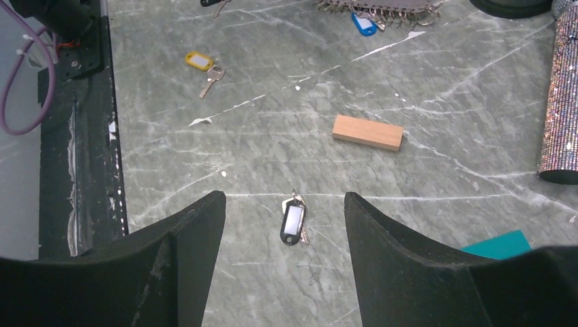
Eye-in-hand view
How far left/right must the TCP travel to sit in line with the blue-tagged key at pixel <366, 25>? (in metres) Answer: 0.100 m right.
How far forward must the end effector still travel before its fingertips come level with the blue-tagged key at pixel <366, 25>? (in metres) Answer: Approx. 0.308 m.
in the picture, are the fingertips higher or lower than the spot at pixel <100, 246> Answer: Higher.
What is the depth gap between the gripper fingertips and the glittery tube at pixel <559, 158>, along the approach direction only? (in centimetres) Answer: Approx. 9.3 cm.
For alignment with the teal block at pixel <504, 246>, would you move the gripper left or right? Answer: Right.
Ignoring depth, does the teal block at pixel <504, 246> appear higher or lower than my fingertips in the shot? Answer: Lower.
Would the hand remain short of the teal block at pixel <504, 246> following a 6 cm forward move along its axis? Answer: No.
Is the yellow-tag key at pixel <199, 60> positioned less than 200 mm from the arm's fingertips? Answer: No.
